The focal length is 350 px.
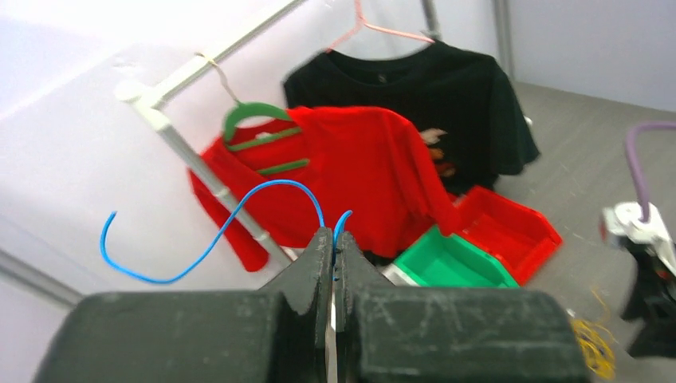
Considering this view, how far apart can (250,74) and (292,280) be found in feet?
2.133

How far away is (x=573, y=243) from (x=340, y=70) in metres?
0.530

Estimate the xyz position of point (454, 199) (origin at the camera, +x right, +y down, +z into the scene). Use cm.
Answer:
(26.4, 1.2, 77.6)

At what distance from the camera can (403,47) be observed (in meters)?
0.821

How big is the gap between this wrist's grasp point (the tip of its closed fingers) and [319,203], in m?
0.456

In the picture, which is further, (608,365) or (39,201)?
(39,201)

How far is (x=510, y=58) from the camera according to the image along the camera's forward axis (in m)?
0.989

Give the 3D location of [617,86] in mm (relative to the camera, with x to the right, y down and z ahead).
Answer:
(657, -251, 800)

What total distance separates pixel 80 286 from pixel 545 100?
1.161 m

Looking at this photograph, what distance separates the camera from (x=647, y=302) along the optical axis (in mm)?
342

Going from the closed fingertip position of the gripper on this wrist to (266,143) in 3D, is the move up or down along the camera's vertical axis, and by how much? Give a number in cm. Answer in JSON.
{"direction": "up", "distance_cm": 9.6}

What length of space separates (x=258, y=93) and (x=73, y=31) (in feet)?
0.986

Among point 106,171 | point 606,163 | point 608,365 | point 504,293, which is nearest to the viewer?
point 504,293

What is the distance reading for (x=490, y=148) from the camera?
646mm

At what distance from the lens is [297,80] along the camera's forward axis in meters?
0.669

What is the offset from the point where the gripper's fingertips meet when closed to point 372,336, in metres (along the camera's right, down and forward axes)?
(0.006, -0.004, -0.116)

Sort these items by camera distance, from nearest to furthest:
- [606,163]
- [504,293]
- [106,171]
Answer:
[504,293] < [106,171] < [606,163]

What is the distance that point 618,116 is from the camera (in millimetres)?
776

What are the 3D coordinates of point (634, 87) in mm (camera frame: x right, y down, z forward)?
(670, -240, 771)

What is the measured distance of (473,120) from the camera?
592mm

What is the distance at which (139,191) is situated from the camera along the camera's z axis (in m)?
0.652

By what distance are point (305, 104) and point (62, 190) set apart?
1.503 ft

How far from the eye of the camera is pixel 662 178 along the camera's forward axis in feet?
2.100

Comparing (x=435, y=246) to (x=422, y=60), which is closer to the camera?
(x=422, y=60)

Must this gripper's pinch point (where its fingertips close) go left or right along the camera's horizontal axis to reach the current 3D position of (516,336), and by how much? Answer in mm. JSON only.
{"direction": "right", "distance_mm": 19}

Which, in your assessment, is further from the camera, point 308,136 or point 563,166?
point 563,166
